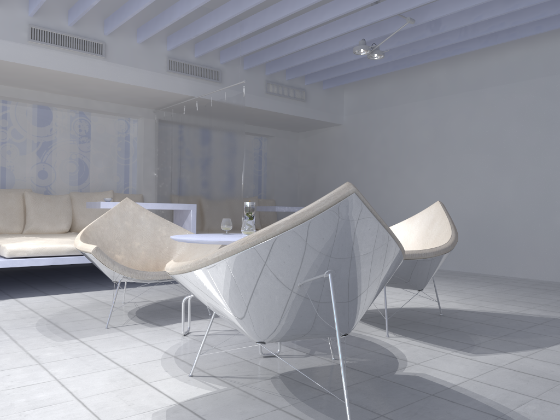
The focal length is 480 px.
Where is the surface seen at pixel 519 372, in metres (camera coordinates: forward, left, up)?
(2.05, -1.02, -0.69)

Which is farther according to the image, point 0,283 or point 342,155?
point 342,155

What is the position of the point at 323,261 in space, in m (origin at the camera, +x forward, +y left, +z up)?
(1.54, -0.14, -0.16)

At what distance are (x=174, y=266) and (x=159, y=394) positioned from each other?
0.48 meters

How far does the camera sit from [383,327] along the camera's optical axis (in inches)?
112

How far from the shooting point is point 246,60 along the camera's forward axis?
6.03 m

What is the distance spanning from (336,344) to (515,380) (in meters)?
0.83

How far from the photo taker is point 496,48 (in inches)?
216

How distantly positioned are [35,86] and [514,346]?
17.0ft

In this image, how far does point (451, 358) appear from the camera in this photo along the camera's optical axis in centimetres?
224

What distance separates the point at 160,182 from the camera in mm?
6188

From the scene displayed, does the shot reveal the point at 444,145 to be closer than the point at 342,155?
Yes

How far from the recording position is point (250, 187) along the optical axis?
7.64 meters

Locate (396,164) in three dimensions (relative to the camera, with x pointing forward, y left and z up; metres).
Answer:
(6.51, -1.57, 0.61)

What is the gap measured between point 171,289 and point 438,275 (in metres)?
2.95

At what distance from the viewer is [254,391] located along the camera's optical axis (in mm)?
1795

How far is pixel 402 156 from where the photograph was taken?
6442mm

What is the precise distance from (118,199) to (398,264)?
15.8 feet

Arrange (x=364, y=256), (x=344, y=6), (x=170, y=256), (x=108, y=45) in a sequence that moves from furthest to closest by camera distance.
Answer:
(x=108, y=45), (x=344, y=6), (x=170, y=256), (x=364, y=256)

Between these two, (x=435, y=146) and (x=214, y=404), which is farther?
(x=435, y=146)

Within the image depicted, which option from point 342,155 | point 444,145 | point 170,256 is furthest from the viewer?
point 342,155

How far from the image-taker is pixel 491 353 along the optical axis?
2343 mm

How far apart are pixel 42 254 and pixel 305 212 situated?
114 inches
